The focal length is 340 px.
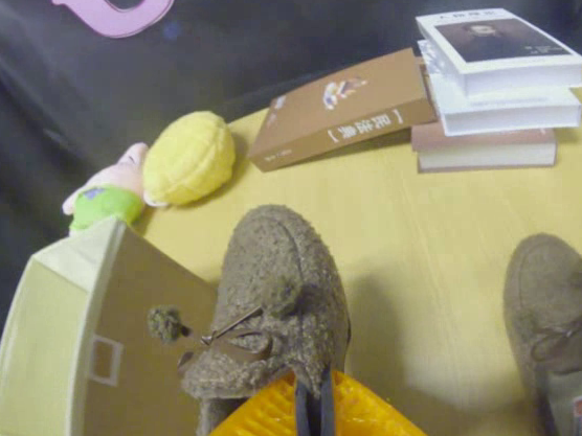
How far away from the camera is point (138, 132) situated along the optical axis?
0.884m

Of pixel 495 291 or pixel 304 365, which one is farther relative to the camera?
pixel 495 291

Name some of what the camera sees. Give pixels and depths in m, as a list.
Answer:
- fuzzy brown slipper (274, 302): 0.134 m
- plush toy (107, 192): 0.527 m
- storage box (81, 365): 0.184 m
- brown book (340, 109): 0.433 m
- tabletop (437, 250): 0.315 m
- yellow ball (188, 158): 0.476 m

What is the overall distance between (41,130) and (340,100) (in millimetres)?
882

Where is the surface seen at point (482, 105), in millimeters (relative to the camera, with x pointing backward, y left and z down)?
(-313, -202, -146)

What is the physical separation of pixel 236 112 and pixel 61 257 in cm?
62.6

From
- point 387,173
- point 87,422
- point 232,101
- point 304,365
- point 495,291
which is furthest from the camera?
point 232,101

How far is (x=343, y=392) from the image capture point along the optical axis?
0.112m

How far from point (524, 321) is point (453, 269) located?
0.108 meters

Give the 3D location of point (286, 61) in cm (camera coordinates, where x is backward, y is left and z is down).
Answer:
(-71.2, 1.8, -41.3)

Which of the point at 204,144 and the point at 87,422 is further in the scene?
the point at 204,144

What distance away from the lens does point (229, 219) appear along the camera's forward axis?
0.480 m

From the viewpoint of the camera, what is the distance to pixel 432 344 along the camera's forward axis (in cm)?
26.2

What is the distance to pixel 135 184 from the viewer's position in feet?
1.867

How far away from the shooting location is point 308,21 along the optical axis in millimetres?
621

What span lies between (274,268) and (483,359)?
0.696ft

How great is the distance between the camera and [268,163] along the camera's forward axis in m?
0.491

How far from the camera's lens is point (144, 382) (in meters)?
0.228
